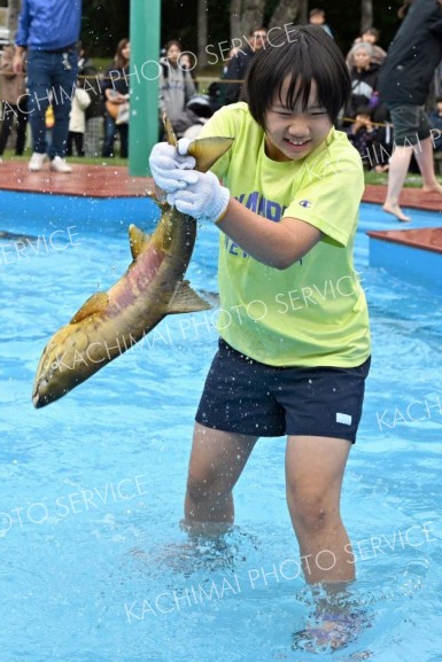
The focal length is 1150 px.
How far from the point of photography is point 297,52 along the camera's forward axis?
2.86m

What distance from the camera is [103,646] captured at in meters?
3.36

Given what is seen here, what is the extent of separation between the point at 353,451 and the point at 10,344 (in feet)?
8.04

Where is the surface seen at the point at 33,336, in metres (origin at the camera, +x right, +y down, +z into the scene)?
(-1.13, 0.03, 6.96)

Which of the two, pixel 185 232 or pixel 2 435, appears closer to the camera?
pixel 185 232

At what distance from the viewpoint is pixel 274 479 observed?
15.9 ft

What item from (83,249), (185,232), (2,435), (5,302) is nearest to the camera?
(185,232)

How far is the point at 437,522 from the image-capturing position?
4.36 meters

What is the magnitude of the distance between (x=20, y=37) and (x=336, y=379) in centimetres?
944

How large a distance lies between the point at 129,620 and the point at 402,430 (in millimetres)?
2282

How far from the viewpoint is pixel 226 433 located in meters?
3.37

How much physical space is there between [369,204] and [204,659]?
806 centimetres

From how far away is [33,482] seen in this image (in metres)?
4.72

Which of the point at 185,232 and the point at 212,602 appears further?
the point at 212,602

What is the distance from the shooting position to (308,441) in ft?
10.2

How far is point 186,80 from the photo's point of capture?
1630 cm

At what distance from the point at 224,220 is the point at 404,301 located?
543 cm

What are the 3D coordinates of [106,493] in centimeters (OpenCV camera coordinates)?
(-46, 66, 463)

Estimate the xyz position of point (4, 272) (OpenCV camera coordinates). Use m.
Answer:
(-1.60, -0.43, 8.48)

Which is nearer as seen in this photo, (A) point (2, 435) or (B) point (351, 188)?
(B) point (351, 188)

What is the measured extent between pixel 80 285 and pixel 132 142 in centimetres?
435

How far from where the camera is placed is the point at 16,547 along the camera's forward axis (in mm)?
4042

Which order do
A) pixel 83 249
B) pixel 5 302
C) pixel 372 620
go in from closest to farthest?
1. pixel 372 620
2. pixel 5 302
3. pixel 83 249
